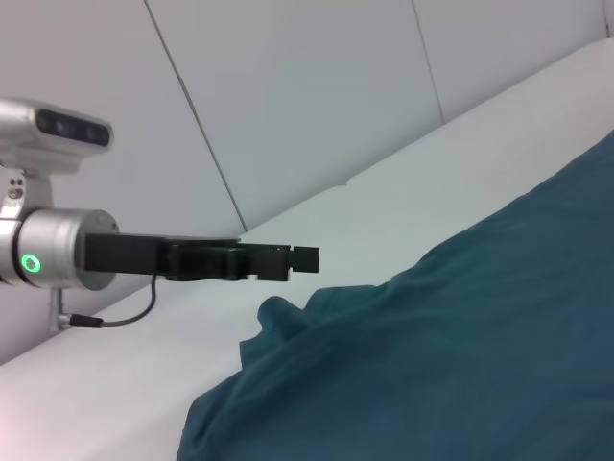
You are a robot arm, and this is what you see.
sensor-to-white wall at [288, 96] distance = 83.7 centimetres.
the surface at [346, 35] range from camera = 85.4 centimetres.
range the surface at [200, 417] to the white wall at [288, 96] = 51.6 centimetres.
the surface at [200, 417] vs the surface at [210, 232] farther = The surface at [210, 232].
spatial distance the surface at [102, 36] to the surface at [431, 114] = 51.5 centimetres.
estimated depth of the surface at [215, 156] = 81.1 centimetres.
